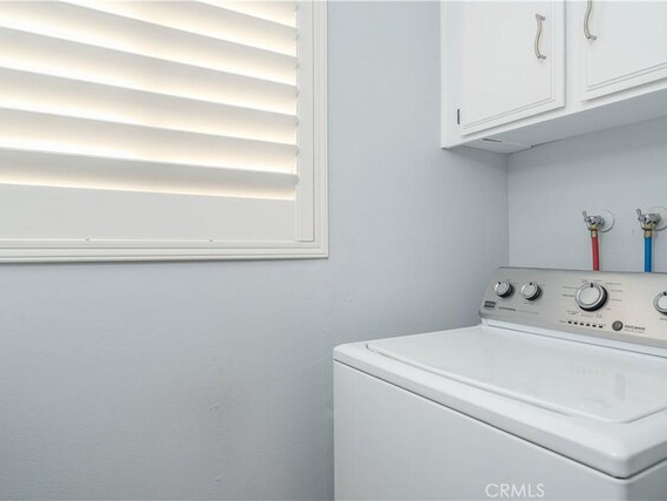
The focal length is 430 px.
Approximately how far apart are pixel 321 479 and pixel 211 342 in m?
0.51

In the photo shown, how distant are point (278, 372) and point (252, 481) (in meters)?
0.28

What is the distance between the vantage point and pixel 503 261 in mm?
1593

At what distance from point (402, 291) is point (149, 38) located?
966 millimetres

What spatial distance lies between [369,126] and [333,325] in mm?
606

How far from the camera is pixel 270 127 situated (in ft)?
3.74

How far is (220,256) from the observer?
41.9 inches

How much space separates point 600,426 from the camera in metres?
0.54

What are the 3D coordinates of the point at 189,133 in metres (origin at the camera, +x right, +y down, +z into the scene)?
(-0.35, -0.28, 1.04)

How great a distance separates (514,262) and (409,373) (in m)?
0.99

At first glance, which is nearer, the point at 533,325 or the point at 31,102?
the point at 31,102

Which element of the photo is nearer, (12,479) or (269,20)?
(12,479)

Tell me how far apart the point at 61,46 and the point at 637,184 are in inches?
59.5

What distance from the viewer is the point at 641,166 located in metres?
1.21

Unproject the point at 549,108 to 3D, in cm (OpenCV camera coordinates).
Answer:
(56, -37, 111)

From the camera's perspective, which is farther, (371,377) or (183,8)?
(183,8)

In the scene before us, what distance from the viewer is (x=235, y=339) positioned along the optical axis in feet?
3.58

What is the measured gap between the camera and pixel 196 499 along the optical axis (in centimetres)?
104

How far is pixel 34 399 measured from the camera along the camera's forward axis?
0.89 m

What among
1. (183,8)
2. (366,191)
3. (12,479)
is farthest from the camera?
(366,191)

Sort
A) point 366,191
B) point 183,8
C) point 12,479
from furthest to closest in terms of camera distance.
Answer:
point 366,191 → point 183,8 → point 12,479

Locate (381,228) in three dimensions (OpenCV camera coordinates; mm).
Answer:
(148, -69, 1315)

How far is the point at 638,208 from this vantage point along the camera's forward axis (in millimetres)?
1217
